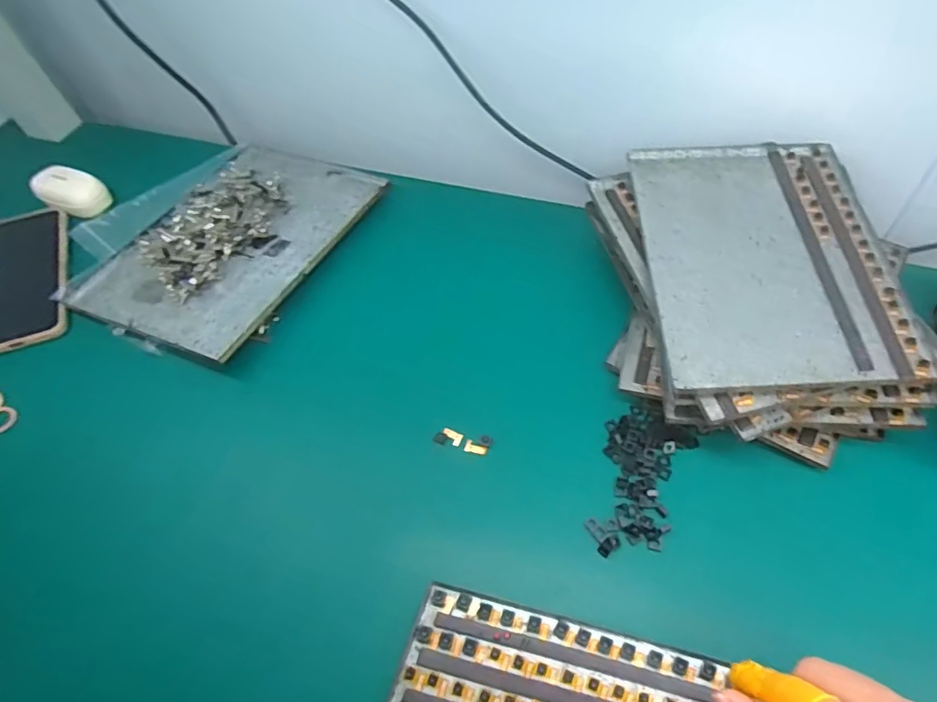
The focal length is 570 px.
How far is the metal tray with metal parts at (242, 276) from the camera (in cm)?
53.5
